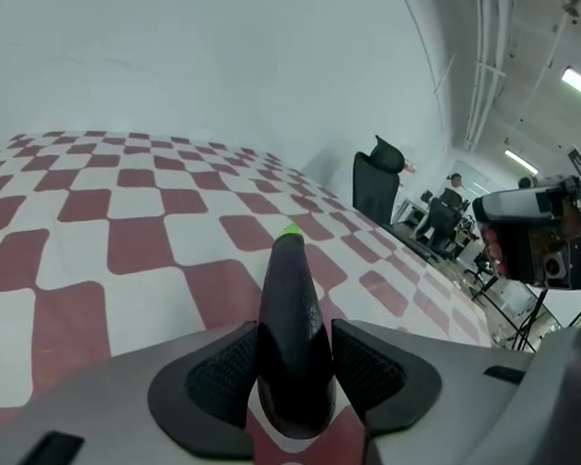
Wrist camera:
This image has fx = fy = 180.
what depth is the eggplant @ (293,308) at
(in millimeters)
The camera is 112 mm from the eggplant @ (293,308).
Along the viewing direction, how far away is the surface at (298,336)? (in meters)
Roughly 0.102 m.
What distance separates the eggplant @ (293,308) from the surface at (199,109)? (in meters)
It comes to 0.723 m.
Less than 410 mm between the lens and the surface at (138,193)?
Yes.
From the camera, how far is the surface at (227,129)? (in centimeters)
The depth is 65.5 cm.
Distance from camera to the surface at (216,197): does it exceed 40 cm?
No.
